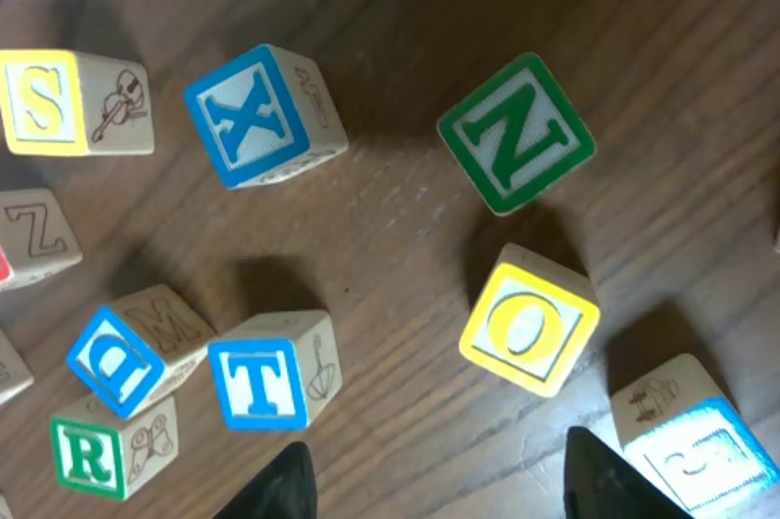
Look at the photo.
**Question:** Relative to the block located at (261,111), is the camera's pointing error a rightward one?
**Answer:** yes

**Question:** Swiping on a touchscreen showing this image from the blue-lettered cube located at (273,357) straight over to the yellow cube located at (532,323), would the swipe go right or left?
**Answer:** right

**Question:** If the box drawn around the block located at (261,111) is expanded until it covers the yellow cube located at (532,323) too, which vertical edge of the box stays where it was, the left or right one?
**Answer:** left

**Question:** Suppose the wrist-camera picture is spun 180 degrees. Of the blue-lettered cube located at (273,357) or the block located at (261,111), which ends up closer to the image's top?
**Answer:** the blue-lettered cube

